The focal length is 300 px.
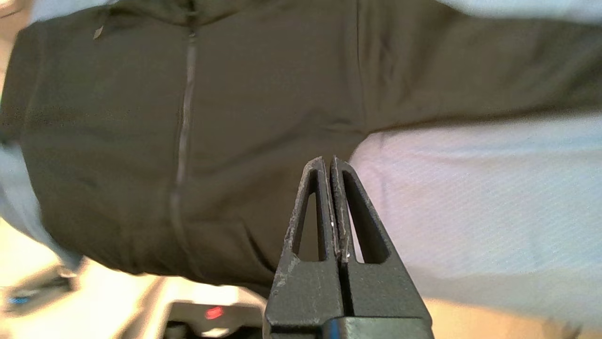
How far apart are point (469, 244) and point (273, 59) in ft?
1.184

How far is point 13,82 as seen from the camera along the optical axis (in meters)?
0.523

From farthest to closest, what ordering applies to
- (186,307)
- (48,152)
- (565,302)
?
(186,307)
(48,152)
(565,302)

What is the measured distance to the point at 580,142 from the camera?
35.4 centimetres

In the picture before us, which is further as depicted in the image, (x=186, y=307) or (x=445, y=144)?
(x=186, y=307)

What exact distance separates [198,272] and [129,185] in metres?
0.174

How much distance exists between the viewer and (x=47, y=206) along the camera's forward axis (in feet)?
1.587

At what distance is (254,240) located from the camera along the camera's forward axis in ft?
1.400

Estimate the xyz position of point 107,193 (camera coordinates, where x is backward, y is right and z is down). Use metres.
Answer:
(-0.460, -0.303, 0.035)

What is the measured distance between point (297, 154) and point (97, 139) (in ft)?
1.082

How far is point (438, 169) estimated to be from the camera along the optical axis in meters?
0.388

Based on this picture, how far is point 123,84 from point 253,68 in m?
0.214

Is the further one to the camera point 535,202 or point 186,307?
point 186,307

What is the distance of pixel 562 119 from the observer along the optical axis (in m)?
0.358

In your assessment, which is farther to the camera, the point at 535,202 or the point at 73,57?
the point at 73,57

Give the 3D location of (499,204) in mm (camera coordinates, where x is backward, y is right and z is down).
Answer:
(-369, 244, 41)

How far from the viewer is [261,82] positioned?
435 millimetres

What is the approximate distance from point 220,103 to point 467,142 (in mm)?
346

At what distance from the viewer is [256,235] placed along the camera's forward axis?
0.421 meters

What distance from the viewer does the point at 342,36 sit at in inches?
16.38

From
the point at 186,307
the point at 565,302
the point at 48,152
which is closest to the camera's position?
the point at 565,302

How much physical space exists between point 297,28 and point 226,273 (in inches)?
15.25

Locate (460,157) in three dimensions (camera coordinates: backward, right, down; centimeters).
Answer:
(-38.5, 20.2, -1.7)
